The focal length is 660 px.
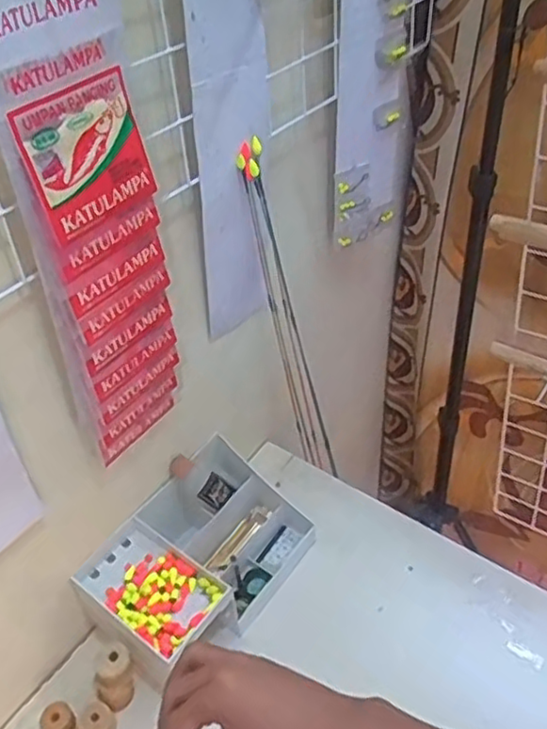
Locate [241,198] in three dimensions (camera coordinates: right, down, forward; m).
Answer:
(-0.031, -0.162, 0.634)

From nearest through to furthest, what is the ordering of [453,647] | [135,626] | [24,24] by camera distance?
1. [24,24]
2. [135,626]
3. [453,647]

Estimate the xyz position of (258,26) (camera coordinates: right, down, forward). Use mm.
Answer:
(-13, -297, 561)

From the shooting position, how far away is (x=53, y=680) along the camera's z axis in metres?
0.701

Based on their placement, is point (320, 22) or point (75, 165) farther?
point (320, 22)

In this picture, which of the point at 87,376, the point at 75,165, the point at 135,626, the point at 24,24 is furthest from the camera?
the point at 135,626

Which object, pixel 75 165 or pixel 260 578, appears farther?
pixel 260 578

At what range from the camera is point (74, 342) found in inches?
20.61

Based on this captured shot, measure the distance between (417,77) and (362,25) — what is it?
0.214 metres

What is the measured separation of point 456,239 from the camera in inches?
35.53

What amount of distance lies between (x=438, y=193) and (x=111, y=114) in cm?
55.3

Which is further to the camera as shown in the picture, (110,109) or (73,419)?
(73,419)

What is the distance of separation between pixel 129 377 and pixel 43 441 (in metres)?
0.096

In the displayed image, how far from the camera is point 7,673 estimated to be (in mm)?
657

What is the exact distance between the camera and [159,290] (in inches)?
22.53

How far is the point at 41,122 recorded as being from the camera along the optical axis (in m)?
0.424

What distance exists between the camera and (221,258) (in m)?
0.664

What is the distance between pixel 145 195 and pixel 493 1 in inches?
19.23

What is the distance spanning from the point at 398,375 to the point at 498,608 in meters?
0.510

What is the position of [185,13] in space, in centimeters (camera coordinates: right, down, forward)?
(-6.9, -27.3, 49.4)

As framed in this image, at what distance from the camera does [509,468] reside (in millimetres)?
1037

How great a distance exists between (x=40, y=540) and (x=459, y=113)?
2.253 feet

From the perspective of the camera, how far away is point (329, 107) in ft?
2.323
